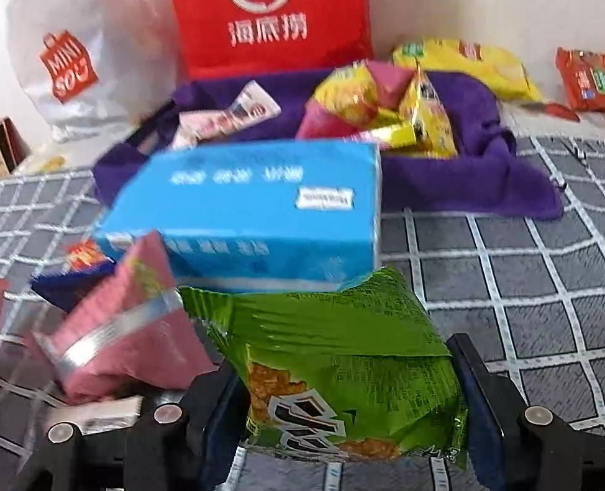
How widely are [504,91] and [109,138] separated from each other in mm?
484

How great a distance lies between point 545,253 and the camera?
0.667 feet

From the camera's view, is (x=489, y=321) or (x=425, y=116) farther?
(x=425, y=116)

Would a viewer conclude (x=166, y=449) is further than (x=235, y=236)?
No

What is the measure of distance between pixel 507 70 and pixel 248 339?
0.44 metres

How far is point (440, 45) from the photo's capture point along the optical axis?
39.9 centimetres

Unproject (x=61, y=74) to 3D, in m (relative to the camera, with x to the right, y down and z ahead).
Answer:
(-0.333, -0.223, 0.403)

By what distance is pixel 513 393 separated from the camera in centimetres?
7.6

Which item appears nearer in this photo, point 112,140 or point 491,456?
point 491,456

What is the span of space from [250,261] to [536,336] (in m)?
0.15

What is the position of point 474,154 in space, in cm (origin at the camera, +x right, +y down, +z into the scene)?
(12.9, -6.9, 26.3)

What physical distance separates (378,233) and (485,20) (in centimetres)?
43.3

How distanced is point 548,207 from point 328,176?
0.16 m

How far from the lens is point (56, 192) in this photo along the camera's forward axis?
0.34 m

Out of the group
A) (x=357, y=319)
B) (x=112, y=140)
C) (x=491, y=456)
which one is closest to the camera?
(x=491, y=456)

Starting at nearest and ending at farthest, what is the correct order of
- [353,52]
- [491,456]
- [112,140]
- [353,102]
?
[491,456]
[353,102]
[353,52]
[112,140]

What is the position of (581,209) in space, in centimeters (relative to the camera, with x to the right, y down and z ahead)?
(19.5, -2.6, 21.7)

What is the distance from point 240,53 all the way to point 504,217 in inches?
13.62

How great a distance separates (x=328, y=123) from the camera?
286mm

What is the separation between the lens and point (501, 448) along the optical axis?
0.06m

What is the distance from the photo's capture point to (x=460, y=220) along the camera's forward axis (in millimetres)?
237

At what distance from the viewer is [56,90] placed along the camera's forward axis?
1.368 ft

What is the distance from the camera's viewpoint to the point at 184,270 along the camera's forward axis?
19.7 centimetres
